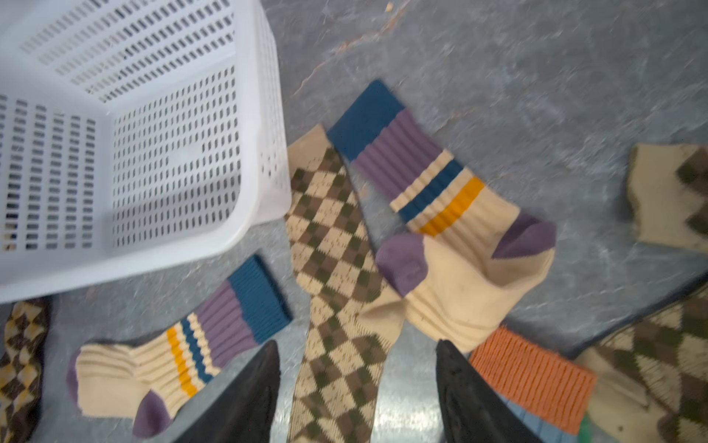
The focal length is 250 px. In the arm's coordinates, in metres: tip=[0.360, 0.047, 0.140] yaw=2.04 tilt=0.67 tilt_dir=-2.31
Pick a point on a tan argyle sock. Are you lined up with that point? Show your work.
Tan argyle sock: at (357, 314)
Where the gripper would land, going straight down: (395, 304)
Error right in the picture ≈ -0.033 m
Error up in the picture ≈ -0.009 m
Picture right, in the arm's axes = (cos(yaw), sin(yaw)) = (cos(2.04), sin(2.04)) = (-0.452, 0.892)
Picture up, in the arm's axes = (-sin(yaw), cos(yaw)) = (-0.892, -0.452)
Move = error right · picture right + error up · picture up = -0.033 · (-0.452, 0.892) + (-0.009) · (-0.892, -0.452) = (0.023, -0.025) m
Target = tip + move = (0.360, 0.047) + (0.023, -0.025) = (0.383, 0.022) m
Distance to move = √(0.023² + (-0.025)²) = 0.034 m
Lined up (within 0.02 m)? 0.034 ≥ 0.02, so no
